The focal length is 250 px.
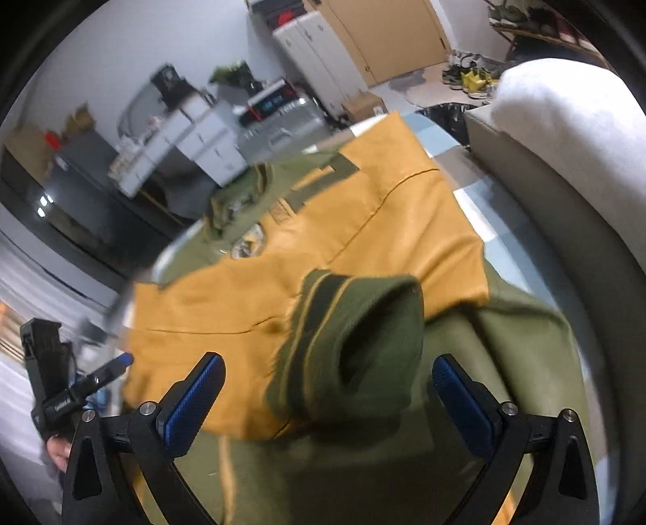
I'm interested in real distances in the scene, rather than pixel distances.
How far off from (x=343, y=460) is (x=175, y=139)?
5.335 ft

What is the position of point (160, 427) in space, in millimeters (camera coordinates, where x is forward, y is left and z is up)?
(54, 53, -46)

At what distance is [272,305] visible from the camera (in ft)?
0.674

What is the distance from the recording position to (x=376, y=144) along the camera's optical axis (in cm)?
22.6

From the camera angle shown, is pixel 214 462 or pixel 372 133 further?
pixel 372 133

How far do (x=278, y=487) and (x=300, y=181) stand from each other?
0.288 m

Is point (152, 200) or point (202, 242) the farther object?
point (152, 200)

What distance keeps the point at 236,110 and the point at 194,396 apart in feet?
5.429

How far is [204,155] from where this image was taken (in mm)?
1233

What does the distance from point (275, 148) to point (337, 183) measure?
1080 mm

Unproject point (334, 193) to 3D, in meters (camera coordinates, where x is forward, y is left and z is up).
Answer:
(0.229, -0.003, 0.083)

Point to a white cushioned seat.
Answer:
[565, 133]

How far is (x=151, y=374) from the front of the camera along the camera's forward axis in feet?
0.789

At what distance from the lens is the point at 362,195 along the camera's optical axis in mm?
212

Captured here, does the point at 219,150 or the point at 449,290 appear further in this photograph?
the point at 219,150

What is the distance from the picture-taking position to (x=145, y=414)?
0.055 m

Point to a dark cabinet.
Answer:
(81, 194)

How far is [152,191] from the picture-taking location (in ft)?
4.700

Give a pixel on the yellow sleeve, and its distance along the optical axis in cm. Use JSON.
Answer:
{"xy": [363, 226], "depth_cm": 19.9}

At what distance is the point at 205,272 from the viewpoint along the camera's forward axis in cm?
28.3
